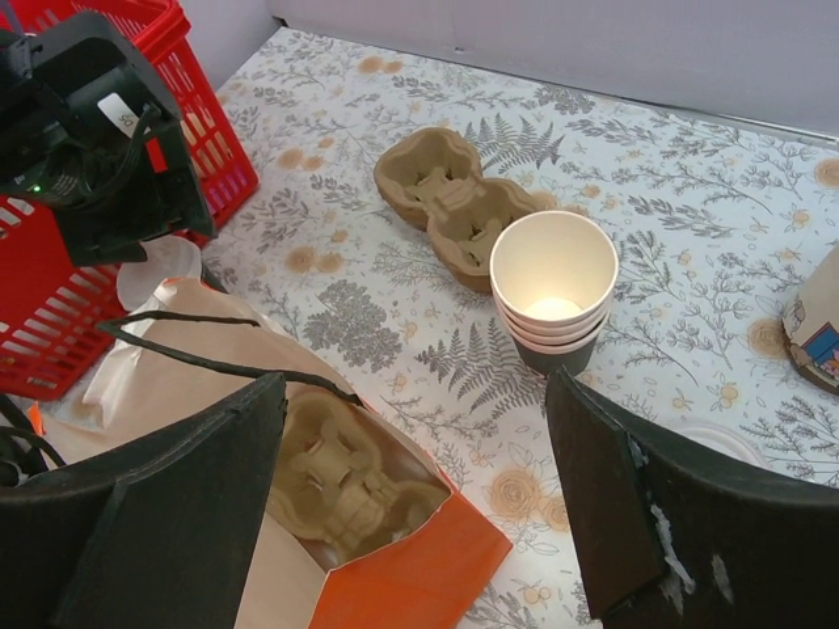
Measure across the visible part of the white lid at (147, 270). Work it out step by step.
Real span ≈ 8.8 cm
Endpoints: (117, 286), (197, 246)
Apparent span = √((197 − 117)² + (286 − 246)²) = 89 px
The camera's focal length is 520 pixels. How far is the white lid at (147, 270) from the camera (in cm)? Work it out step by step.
Distance = focal length × real span / apparent span = 520 × 8.8 / 89 = 51.4 cm
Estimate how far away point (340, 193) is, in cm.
66.0
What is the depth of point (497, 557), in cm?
40.4
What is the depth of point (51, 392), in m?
0.59
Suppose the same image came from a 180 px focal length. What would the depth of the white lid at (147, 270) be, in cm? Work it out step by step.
Distance = focal length × real span / apparent span = 180 × 8.8 / 89 = 17.8 cm
